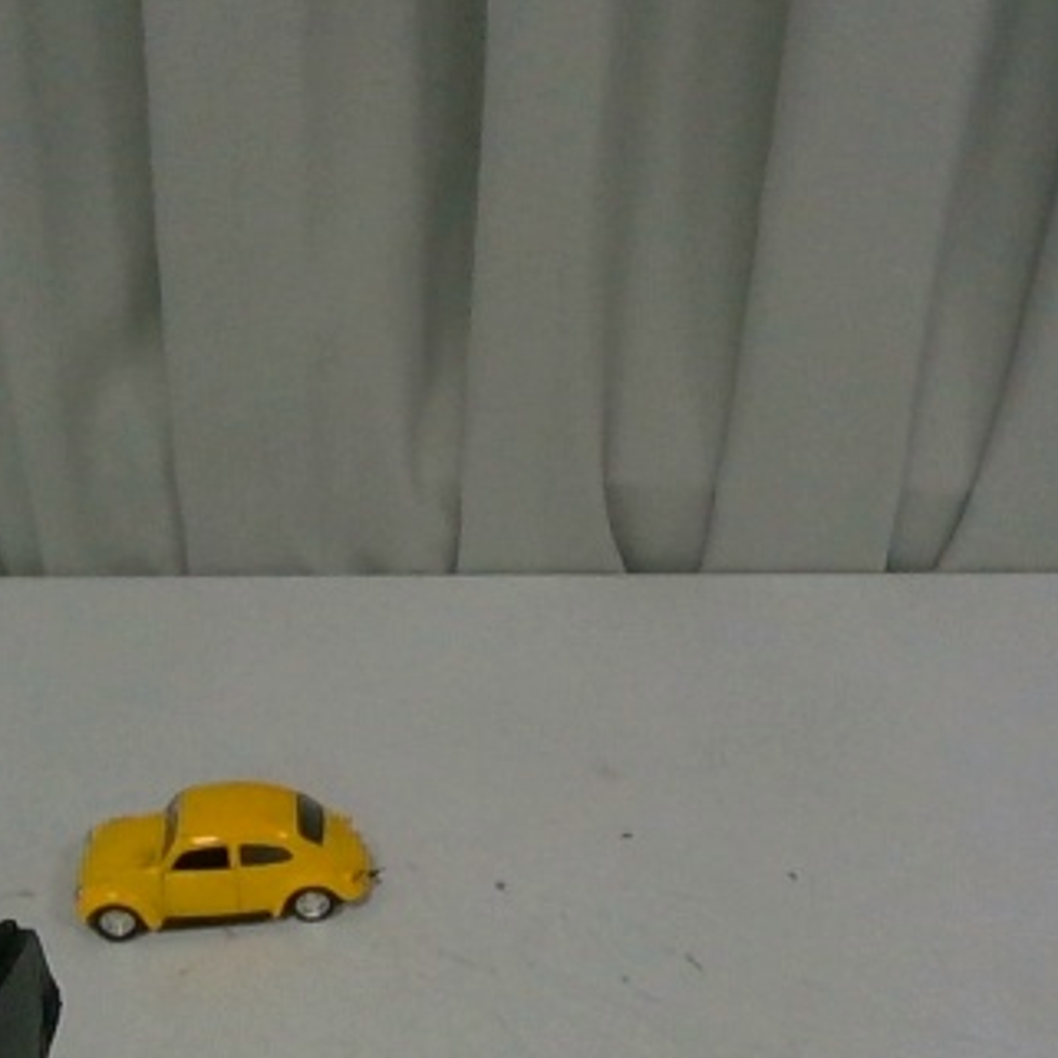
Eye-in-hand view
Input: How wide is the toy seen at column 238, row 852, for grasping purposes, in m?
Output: Approx. 0.046 m
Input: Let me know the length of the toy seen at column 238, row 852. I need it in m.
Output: Approx. 0.098 m
